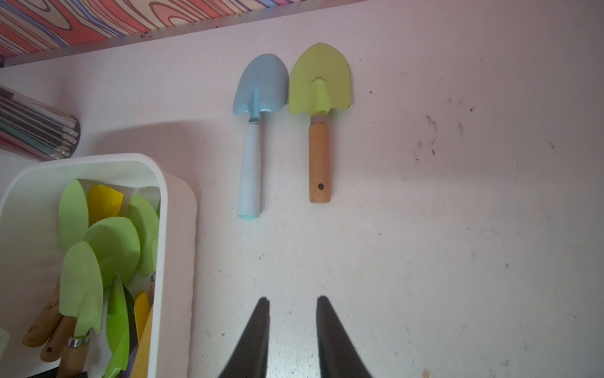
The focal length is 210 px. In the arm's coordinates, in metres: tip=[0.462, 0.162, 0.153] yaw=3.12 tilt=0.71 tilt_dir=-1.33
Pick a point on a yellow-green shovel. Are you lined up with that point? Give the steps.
Yellow-green shovel: at (318, 82)
Going straight down, the gripper lands at: (323, 269)
Offset right in the image ≈ 0.002 m
Offset up in the image ≈ 0.194 m
Image right, in the arm's axes = (cos(yaw), sin(yaw)) = (cos(3.12), sin(3.12)) = (-1.000, 0.022)
Image up, in the arm's axes = (-sin(yaw), cos(yaw)) = (-0.022, -1.000)
Move = offset right × image right + offset up × image up = 0.002 × (-1.000, 0.022) + 0.194 × (-0.022, -1.000) = (-0.006, -0.194) m
Goal = tip + move = (0.462, 0.162) + (-0.006, -0.194) = (0.456, -0.032) m
Distance to move = √((-0.006)² + (-0.194)²) = 0.194 m
Lined up (within 0.02 m)? 0.194 ≥ 0.02, so no
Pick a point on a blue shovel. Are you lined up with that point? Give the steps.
Blue shovel: at (260, 85)
Going straight down, the gripper lands at: (323, 269)
Offset right in the image ≈ -0.069 m
Offset up in the image ≈ 0.200 m
Image right, in the arm's axes = (cos(yaw), sin(yaw)) = (cos(3.12), sin(3.12)) = (-1.000, 0.022)
Image up, in the arm's axes = (-sin(yaw), cos(yaw)) = (-0.022, -1.000)
Move = offset right × image right + offset up × image up = -0.069 × (-1.000, 0.022) + 0.200 × (-0.022, -1.000) = (0.065, -0.202) m
Goal = tip + move = (0.462, 0.162) + (0.065, -0.202) = (0.527, -0.040) m
Distance to move = √(0.065² + (-0.202)²) = 0.212 m
Lined up (within 0.02 m)? 0.212 ≥ 0.02, so no
